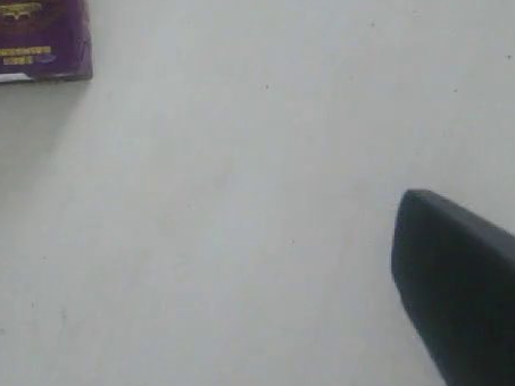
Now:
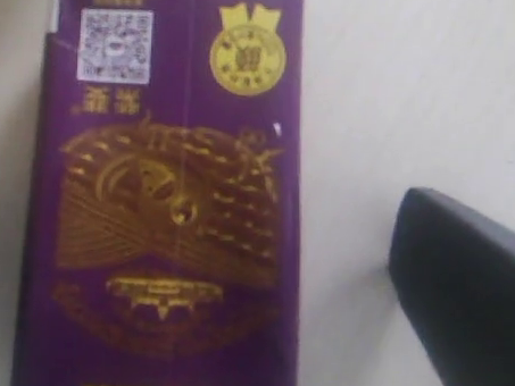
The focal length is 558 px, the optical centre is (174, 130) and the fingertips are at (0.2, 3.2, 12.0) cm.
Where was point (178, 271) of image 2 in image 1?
[21, 0]
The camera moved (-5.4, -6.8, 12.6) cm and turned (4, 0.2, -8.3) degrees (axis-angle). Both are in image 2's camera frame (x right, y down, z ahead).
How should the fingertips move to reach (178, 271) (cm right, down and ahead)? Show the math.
Same point in image 1: (21, 0)
Lens distortion: small
With the camera's turn undone = (21, 0) rotated by (-4, -0.2, 8.3) degrees = (39, 20)
Disparity in y = 20 − 271 = -251 px
Pixels from centre = 20 − 130 = -110 px
Depth = (focal length × move down − pixels from centre × move ahead) ÷ disparity = (558 × (-6.8) − (-110) × 12.6) ÷ (-251) = (-3794.4 − (-1386)) ÷ (-251) = -2408.4 ÷ (-251) = 9.6 cm
Right of the camera = (x − centre x) × depth ÷ focal length = (178 − 174) × 9.6 ÷ 558 = 0.1 cm
Down from the camera = (y − centre y) × depth ÷ focal length = (271 − 130) × 9.6 ÷ 558 = 2.4 cm
Offset = (right, down, depth) − fingertips = (0.1, 2.4, 9.6) − (0.2, 3.2, 12.0) = (-0.1, -0.8, -2.4) cm
Between the fingers? maybe
